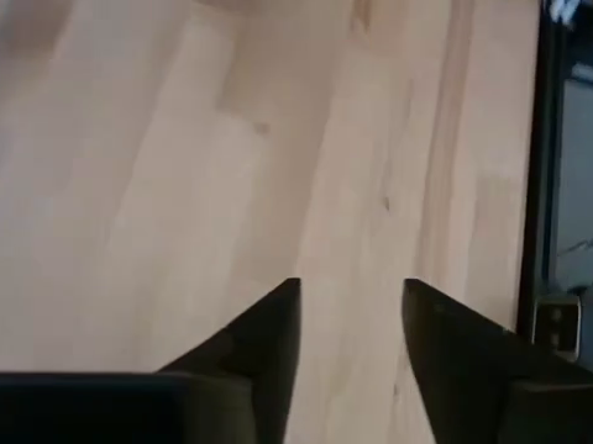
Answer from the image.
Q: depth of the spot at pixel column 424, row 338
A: 8.8 cm
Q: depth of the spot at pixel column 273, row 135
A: 34.0 cm
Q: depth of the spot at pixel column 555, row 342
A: 29.2 cm
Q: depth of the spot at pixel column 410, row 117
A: 35.7 cm
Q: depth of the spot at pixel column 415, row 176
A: 34.4 cm
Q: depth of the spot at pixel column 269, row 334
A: 7.1 cm
